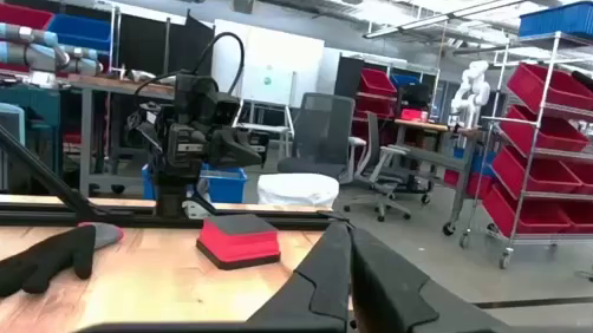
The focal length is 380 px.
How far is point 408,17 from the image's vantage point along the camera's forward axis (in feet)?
18.02

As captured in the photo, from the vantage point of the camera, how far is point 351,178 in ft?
10.24

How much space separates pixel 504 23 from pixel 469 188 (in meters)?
2.87

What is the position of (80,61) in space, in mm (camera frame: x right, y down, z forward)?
(-1410, -684, 2587)

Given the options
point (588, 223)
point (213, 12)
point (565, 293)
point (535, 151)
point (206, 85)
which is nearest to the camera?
point (206, 85)

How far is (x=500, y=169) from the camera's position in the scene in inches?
114.72

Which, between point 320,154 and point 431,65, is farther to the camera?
point 431,65

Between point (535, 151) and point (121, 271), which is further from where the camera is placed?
point (535, 151)

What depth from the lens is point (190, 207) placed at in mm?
777

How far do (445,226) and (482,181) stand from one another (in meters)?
0.54

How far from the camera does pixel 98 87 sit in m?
2.29

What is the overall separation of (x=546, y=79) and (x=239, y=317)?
9.420 ft

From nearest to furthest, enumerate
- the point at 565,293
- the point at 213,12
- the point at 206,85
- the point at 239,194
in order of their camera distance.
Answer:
the point at 206,85 < the point at 239,194 < the point at 565,293 < the point at 213,12

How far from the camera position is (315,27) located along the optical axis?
5.57 metres

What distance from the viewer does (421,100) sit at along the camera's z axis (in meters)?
4.12

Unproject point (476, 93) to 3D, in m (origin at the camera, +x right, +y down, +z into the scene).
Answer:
(1.502, -0.605, 3.136)

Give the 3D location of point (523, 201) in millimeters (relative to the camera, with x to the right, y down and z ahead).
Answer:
(1751, 267, 2853)

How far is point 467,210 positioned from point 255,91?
2636mm

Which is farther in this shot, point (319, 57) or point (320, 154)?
point (319, 57)

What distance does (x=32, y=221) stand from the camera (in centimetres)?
66.6

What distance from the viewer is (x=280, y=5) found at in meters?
5.51

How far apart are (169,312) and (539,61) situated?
3145 mm

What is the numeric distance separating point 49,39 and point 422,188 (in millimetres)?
3776
